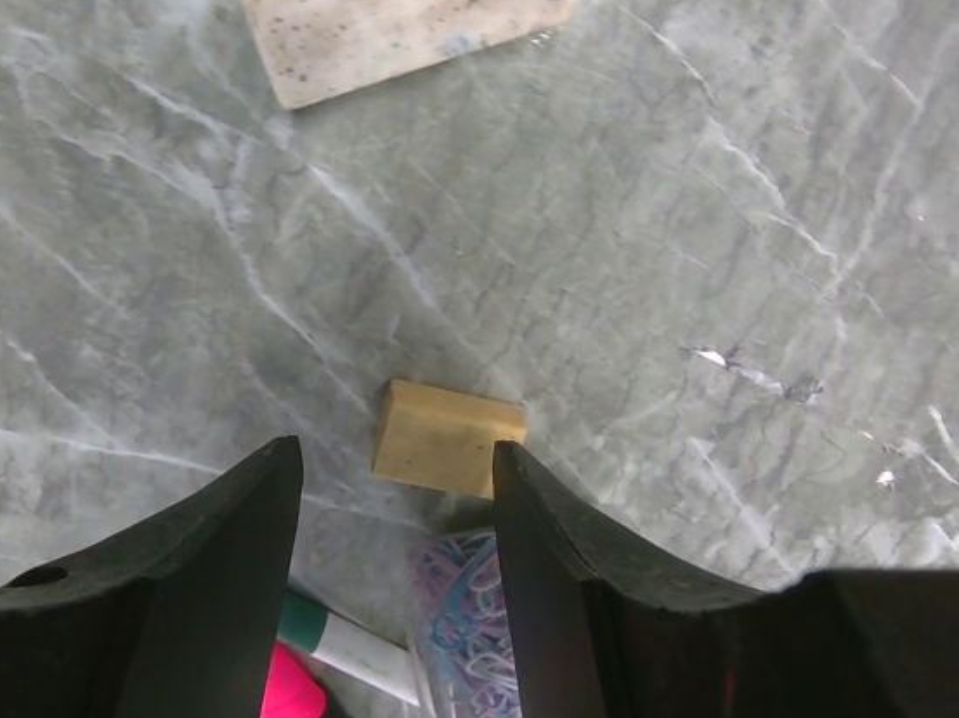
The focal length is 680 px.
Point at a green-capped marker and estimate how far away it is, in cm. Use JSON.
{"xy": [345, 642], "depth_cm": 19.4}
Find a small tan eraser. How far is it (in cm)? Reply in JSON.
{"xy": [448, 437], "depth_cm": 15.8}
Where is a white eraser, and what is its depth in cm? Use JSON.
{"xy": [404, 18], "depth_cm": 11.8}
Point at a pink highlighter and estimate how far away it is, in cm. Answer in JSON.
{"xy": [288, 704], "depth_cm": 19.5}
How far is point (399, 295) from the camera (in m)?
0.154
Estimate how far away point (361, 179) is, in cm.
14.1
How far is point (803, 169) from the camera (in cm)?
14.5
